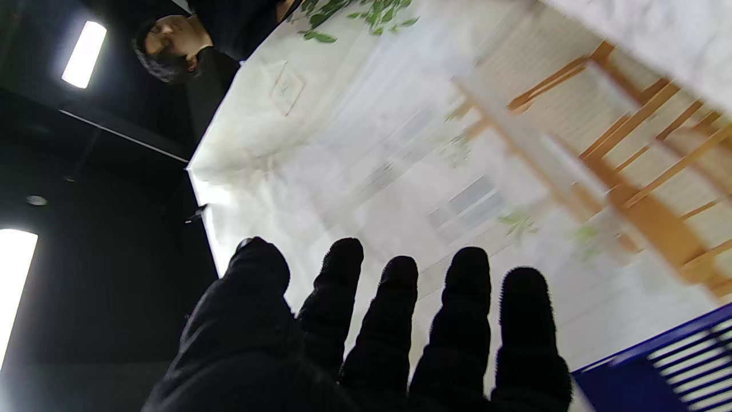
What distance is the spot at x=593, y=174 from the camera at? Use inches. Roughly 21 inches from the viewpoint.
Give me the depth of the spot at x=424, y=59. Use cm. The spot at x=424, y=59 sits about 72 centimeters away.
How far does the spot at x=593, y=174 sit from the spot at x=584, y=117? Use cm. About 11 centimeters.
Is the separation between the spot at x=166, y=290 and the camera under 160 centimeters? no
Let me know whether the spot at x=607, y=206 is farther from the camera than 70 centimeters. no
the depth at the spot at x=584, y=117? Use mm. Approximately 555 millimeters.
